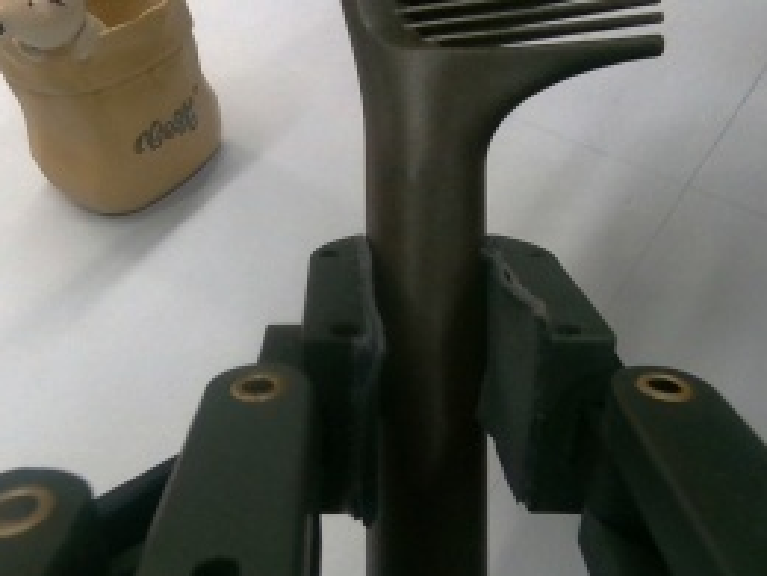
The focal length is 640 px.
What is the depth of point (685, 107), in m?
0.320
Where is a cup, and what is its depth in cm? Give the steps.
Location: (107, 101)
Opposite edges: (25, 122), (196, 50)
Apparent size = sqrt((196 - 25)^2 + (122 - 50)^2) = 186 px
Actual size ≈ 7.5 cm
Distance from the camera = focal length * actual size / apparent size = 640 * 7.5 / 186 = 25.8 cm
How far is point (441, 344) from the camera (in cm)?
10.4
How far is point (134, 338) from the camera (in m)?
0.249
